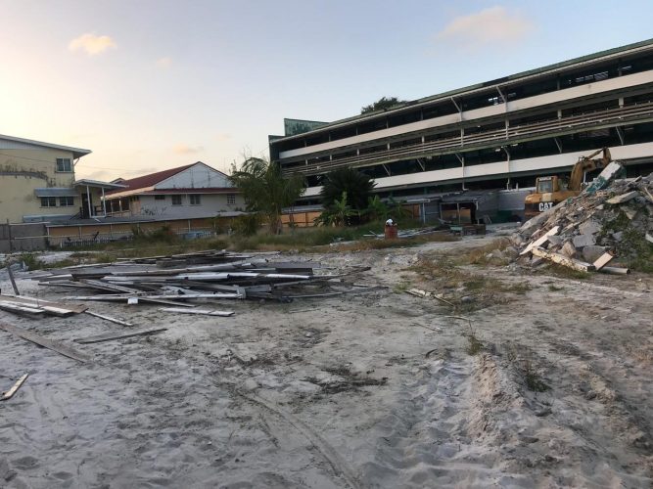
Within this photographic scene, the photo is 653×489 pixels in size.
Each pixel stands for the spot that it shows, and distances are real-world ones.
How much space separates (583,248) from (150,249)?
69.0 ft

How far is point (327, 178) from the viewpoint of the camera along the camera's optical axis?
134 ft

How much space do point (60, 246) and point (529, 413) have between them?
33.9m

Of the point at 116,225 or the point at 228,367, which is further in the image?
the point at 116,225

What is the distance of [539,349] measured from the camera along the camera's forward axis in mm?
6168

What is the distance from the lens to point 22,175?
129ft

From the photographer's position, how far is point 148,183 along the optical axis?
4841cm

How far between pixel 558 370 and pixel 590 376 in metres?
0.35

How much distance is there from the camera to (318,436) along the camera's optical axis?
13.4 feet

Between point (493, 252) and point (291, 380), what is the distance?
460 inches

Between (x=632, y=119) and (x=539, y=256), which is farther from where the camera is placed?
(x=632, y=119)

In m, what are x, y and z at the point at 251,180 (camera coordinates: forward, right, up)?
(33.94, -5.28, 4.49)

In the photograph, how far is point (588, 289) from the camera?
9.77 m

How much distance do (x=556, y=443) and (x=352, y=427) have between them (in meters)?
1.62

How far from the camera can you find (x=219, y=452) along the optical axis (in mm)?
3873

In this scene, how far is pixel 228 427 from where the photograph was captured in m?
4.31

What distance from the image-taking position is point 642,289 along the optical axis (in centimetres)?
934

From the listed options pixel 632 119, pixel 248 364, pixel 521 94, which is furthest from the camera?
pixel 521 94

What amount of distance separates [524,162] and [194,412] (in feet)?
134

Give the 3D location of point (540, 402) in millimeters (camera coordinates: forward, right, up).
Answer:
(4512, 1998, -1473)

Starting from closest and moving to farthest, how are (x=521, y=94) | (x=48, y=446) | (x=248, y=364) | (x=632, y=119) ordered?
1. (x=48, y=446)
2. (x=248, y=364)
3. (x=632, y=119)
4. (x=521, y=94)

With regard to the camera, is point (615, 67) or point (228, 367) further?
point (615, 67)

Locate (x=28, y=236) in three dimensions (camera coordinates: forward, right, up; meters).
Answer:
(31.62, -19.44, 0.54)
